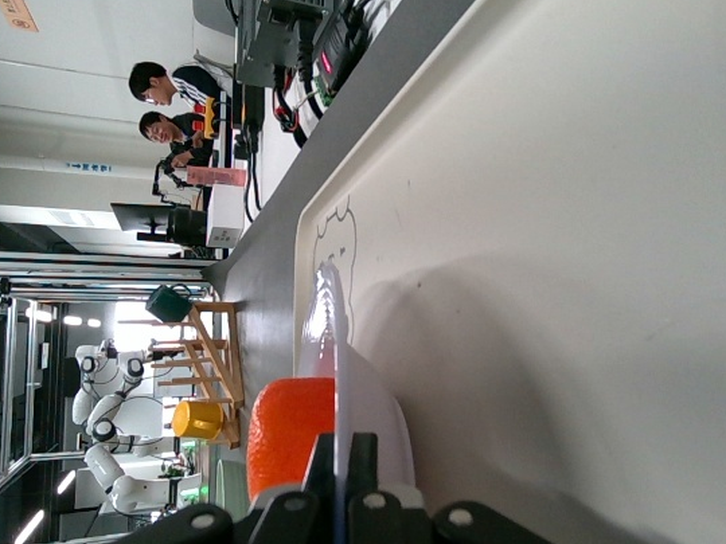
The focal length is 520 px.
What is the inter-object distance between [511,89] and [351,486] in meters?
0.128

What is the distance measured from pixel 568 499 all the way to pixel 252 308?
0.704 m

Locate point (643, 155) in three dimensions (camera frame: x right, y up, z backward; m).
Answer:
(0.063, 0.026, -0.115)

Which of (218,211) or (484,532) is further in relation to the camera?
(218,211)

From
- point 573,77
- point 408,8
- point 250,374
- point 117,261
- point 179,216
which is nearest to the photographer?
point 573,77

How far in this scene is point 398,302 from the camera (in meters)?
0.245

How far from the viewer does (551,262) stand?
143 millimetres

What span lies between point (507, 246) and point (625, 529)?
0.276 feet

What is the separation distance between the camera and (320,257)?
1.296ft

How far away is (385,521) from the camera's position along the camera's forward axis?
0.358 ft

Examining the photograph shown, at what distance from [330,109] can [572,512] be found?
334mm

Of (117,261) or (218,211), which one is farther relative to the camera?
(117,261)

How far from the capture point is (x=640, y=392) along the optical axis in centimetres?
11.2

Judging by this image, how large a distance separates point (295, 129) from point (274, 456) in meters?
0.332

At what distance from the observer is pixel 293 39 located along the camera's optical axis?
0.457 meters

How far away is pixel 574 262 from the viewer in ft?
0.440

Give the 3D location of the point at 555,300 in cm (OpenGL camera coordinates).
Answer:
(5.3, -0.8, -14.1)

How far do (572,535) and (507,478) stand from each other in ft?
0.096

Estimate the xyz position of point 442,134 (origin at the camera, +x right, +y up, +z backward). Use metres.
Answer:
(0.032, 0.055, -0.209)

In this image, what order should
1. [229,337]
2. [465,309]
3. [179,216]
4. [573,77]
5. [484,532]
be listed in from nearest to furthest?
[484,532] < [573,77] < [465,309] < [229,337] < [179,216]

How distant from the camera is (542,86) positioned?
5.92 inches

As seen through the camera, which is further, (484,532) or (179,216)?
(179,216)

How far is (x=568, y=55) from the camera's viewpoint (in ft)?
0.460
